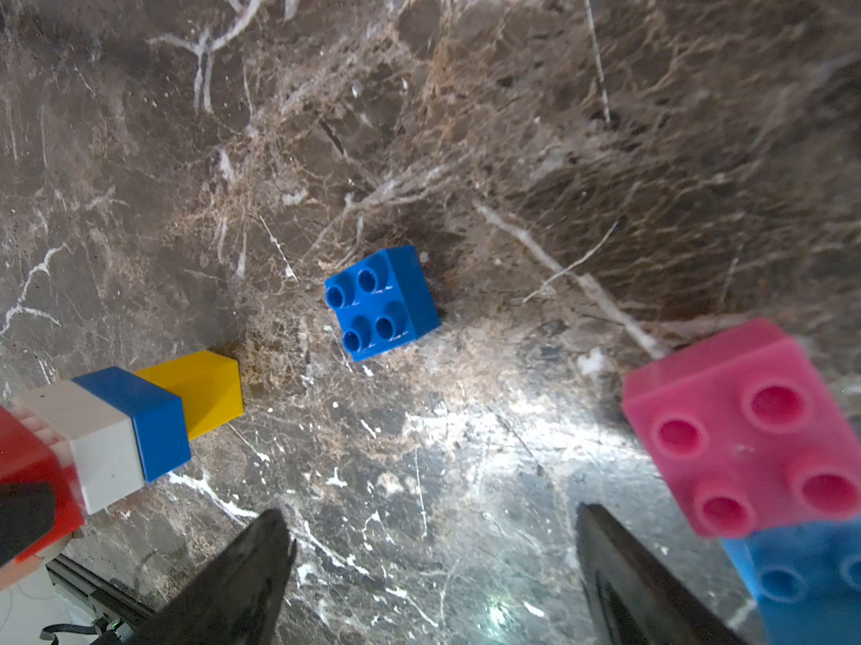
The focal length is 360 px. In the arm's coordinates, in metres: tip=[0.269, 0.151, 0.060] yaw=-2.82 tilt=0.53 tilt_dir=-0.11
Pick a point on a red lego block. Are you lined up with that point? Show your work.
Red lego block: pixel (759, 453)
Where the gripper would land: (497, 431)
Error right in the image ≈ 0.063 m
Error up in the image ≈ 0.033 m, after correcting for the viewing angle (in raw pixels, the point is below the landing spot)
Image right, in the arm's axes = (cos(yaw), sin(yaw)) = (cos(-2.82), sin(-2.82)) = (-0.949, -0.316)
Image up, in the arm's axes = (-sin(yaw), cos(yaw)) = (0.316, -0.949)
Move = error right * image right + error up * image up = 0.063 * (-0.949, -0.316) + 0.033 * (0.316, -0.949) = (-0.049, -0.051) m
Goal = tip + move = (0.269, 0.151) + (-0.049, -0.051) = (0.220, 0.100) m
Distance to move = sqrt((-0.049)^2 + (-0.051)^2) = 0.071 m
Lined up (within 0.02 m)? 0.071 >= 0.02, so no
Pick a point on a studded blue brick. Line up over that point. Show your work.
Studded blue brick: pixel (378, 296)
Where the gripper would land: (497, 431)
Error right in the image ≈ -0.040 m
Error up in the image ≈ 0.048 m
Image right, in the arm's axes = (cos(yaw), sin(yaw)) = (cos(-2.82), sin(-2.82)) = (-0.949, -0.316)
Image up, in the arm's axes = (-sin(yaw), cos(yaw)) = (0.316, -0.949)
Move = error right * image right + error up * image up = -0.040 * (-0.949, -0.316) + 0.048 * (0.316, -0.949) = (0.053, -0.033) m
Goal = tip + move = (0.269, 0.151) + (0.053, -0.033) = (0.322, 0.118) m
Distance to move = sqrt(0.053^2 + (-0.033)^2) = 0.062 m
Lined up to begin with (within 0.02 m)? 0.062 >= 0.02, so no
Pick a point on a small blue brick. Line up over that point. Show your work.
Small blue brick: pixel (834, 581)
Where the gripper would land: (497, 431)
Error right in the image ≈ 0.087 m
Error up in the image ≈ -0.003 m
Image right, in the arm's axes = (cos(yaw), sin(yaw)) = (cos(-2.82), sin(-2.82)) = (-0.949, -0.316)
Image up, in the arm's axes = (-sin(yaw), cos(yaw)) = (0.316, -0.949)
Move = error right * image right + error up * image up = 0.087 * (-0.949, -0.316) + (-0.003) * (0.316, -0.949) = (-0.084, -0.025) m
Goal = tip + move = (0.269, 0.151) + (-0.084, -0.025) = (0.185, 0.126) m
Distance to move = sqrt((-0.084)^2 + (-0.025)^2) = 0.088 m
Lined up to begin with (within 0.02 m)? 0.088 >= 0.02, so no
